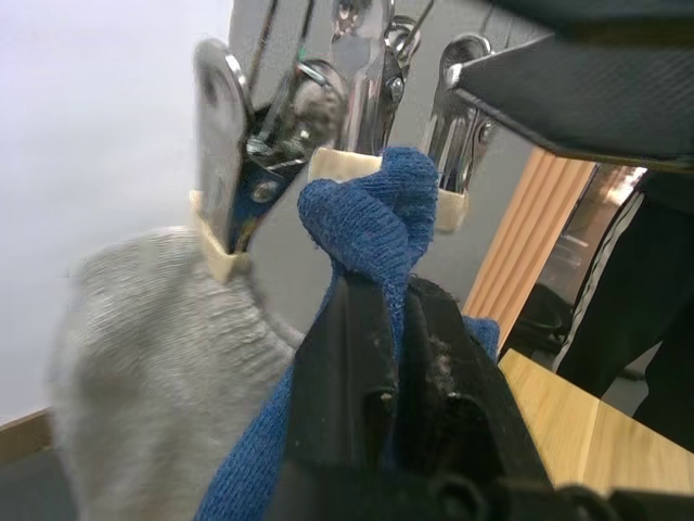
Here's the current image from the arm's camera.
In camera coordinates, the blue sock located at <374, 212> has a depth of 8.3 cm.
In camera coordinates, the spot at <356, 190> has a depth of 8.7 cm.
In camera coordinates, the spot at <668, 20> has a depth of 7.0 cm.
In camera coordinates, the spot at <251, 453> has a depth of 7.7 cm.
